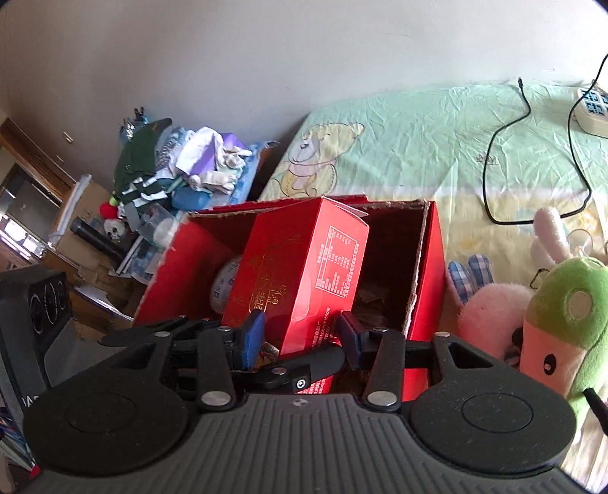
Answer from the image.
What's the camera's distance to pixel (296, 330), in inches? 5.1 inches
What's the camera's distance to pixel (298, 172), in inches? 19.9 inches
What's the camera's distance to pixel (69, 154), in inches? 54.7 inches
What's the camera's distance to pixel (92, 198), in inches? 39.2 inches
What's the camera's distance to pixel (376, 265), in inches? 10.9 inches
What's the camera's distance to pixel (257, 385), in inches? 4.4 inches
